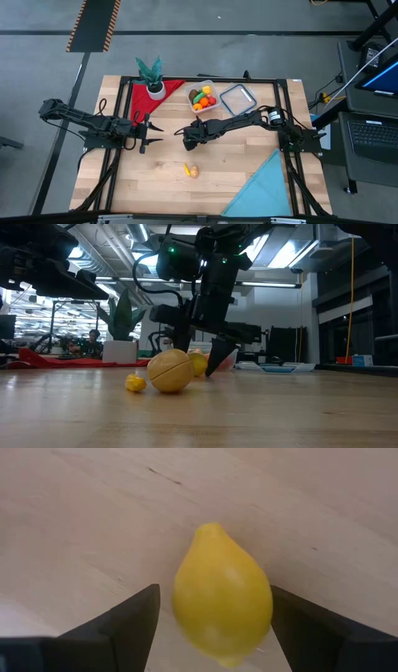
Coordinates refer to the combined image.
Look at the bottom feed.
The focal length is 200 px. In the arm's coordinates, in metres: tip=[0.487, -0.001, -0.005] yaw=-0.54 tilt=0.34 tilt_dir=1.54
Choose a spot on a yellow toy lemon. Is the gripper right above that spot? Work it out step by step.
Yellow toy lemon: at (222, 593)
Where the gripper would land: (218, 592)
Offset right in the picture ≈ 0.005 m
Offset up in the picture ≈ 0.008 m
Picture right, in the arm's axes = (cos(yaw), sin(yaw)) = (cos(-0.54), sin(-0.54)) = (0.858, -0.514)
Picture up, in the arm's axes = (-sin(yaw), cos(yaw)) = (0.514, 0.858)
Move = offset right * picture right + offset up * picture up = 0.005 * (0.858, -0.514) + 0.008 * (0.514, 0.858) = (0.008, 0.004) m
Target = tip + move = (0.487, -0.001) + (0.008, 0.004) = (0.495, 0.003) m
Length of the move = sqrt(0.008^2 + 0.004^2) = 0.009 m
Lined up (within 0.02 m)? 0.009 < 0.02, so yes
